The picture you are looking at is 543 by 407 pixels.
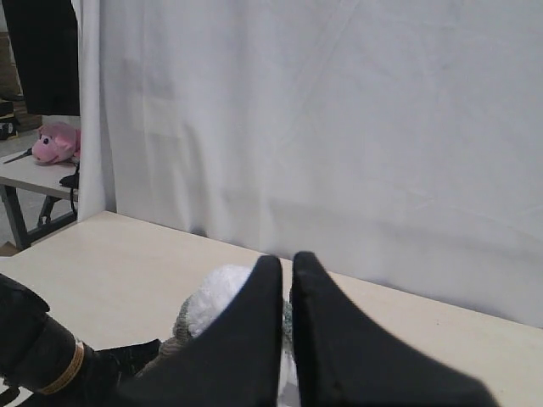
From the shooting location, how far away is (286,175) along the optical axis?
78.7 centimetres

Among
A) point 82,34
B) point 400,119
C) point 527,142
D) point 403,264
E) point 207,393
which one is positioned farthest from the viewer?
point 82,34

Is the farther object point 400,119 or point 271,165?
point 271,165

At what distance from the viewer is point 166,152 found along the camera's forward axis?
0.875 metres

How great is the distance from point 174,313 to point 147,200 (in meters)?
0.345

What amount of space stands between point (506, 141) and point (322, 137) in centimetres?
27.9

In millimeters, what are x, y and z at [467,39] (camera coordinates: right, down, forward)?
(277, -208, 594)

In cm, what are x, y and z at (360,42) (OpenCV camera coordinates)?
(14.0, -22.7, 65.8)

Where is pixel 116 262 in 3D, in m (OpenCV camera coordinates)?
(-0.299, 0.145, 0.815)

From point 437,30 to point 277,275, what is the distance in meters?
0.611

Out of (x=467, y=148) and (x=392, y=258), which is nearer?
(x=467, y=148)

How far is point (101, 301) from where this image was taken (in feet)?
2.315

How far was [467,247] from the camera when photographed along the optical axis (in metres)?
0.680

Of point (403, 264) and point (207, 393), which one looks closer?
point (207, 393)

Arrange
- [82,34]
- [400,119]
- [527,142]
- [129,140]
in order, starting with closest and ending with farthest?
[527,142] < [400,119] < [82,34] < [129,140]

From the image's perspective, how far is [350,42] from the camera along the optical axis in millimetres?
665

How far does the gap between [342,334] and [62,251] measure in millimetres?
894

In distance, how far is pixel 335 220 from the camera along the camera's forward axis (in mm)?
770

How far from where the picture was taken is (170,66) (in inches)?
31.84

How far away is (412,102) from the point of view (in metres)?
0.650

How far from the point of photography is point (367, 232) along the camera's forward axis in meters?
0.750

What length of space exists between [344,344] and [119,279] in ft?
2.504

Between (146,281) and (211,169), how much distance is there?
0.819 ft
